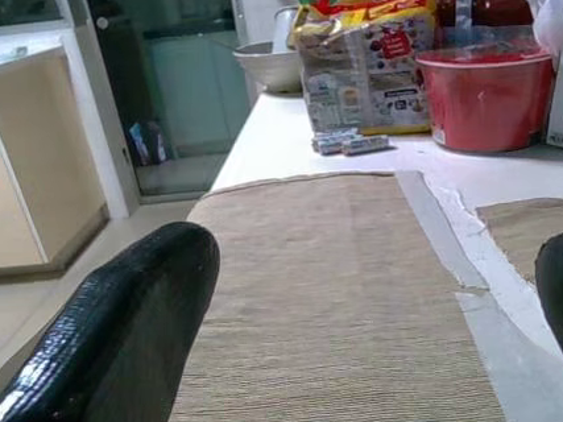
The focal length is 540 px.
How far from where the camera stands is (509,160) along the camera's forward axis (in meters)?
0.442

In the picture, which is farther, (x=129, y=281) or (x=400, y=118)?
(x=400, y=118)

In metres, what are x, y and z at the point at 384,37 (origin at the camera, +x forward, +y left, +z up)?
(0.513, -0.101, 0.170)

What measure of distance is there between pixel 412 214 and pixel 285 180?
5.09 inches

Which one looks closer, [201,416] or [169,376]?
[169,376]

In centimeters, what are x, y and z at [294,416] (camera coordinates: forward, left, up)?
(21.6, -0.6, -8.3)

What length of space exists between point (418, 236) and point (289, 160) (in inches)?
8.11

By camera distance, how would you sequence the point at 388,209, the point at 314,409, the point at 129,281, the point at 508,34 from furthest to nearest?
1. the point at 508,34
2. the point at 388,209
3. the point at 314,409
4. the point at 129,281

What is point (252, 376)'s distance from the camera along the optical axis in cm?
24.2

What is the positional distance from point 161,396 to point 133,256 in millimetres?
21

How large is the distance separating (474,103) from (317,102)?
17.7 cm

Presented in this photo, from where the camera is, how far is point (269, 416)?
0.716ft

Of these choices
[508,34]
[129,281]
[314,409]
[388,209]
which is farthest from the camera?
[508,34]

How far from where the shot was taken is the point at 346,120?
1.841 ft

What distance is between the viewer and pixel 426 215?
369 millimetres

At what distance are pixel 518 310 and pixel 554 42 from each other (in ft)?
0.870

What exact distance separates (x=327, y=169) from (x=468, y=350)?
27.2 cm

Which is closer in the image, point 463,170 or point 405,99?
point 463,170

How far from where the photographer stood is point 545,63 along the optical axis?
1.376 feet

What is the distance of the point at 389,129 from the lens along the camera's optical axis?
550 millimetres

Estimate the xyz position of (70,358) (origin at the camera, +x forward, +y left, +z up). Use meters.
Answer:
(0.063, 0.024, -0.017)

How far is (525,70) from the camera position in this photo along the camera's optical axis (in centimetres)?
42.1

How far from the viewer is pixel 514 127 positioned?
0.446 metres
